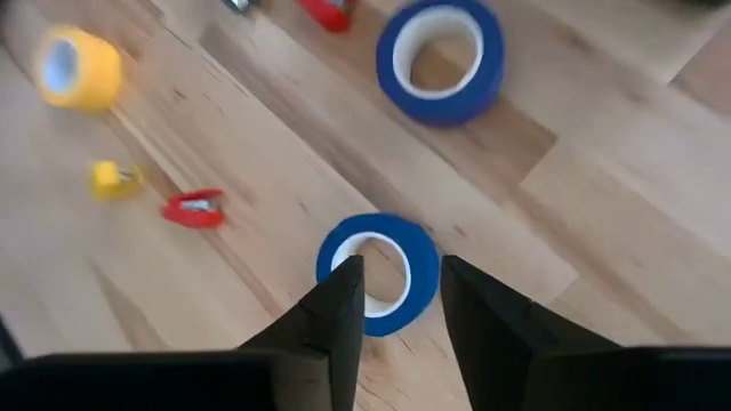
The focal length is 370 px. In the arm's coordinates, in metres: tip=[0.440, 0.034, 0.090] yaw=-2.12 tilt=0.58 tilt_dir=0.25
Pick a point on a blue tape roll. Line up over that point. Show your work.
Blue tape roll: at (430, 18)
Going straight down, the gripper lands at: (468, 248)
Error right in the image ~ -0.012 m
Error up in the image ~ 0.111 m
Image right, in the arm's axes = (cos(yaw), sin(yaw)) = (cos(-2.12), sin(-2.12)) = (-0.522, -0.853)
Image up, in the arm's axes = (-sin(yaw), cos(yaw)) = (0.853, -0.522)
Move = error right * image right + error up * image up = -0.012 * (-0.522, -0.853) + 0.111 * (0.853, -0.522) = (0.101, -0.048) m
New position = tip + move = (0.440, 0.034) + (0.101, -0.048) = (0.541, -0.014) m
Distance to move = sqrt(0.101**2 + (-0.048)**2) = 0.112 m
Lined up before moving (within 0.02 m)? 0.112 >= 0.02, so no
